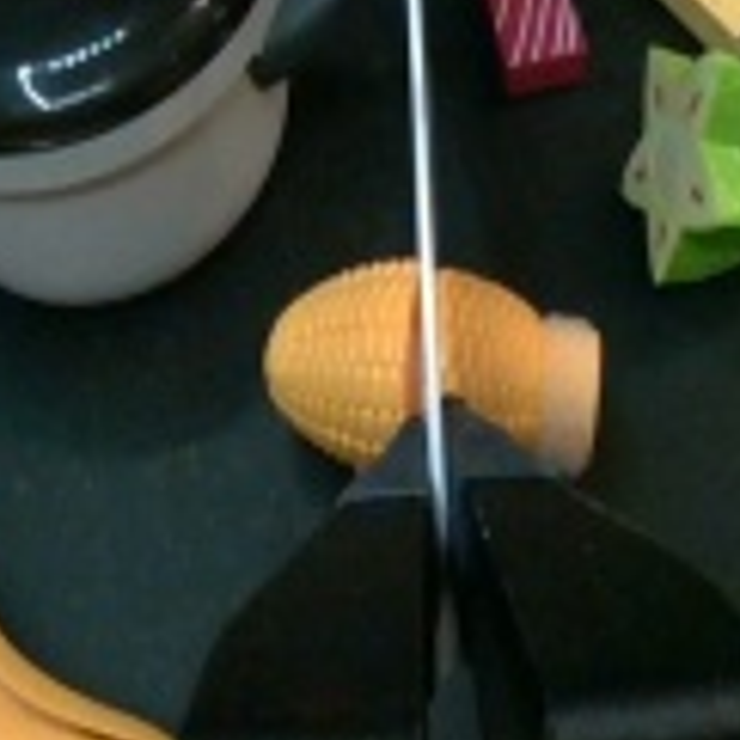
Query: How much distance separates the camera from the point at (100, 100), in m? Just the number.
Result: 0.202
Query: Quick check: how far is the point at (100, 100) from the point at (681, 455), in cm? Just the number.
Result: 14.3
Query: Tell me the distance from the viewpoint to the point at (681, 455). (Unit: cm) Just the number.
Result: 22.3
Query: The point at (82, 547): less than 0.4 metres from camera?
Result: yes
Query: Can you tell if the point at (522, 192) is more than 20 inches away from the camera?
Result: no
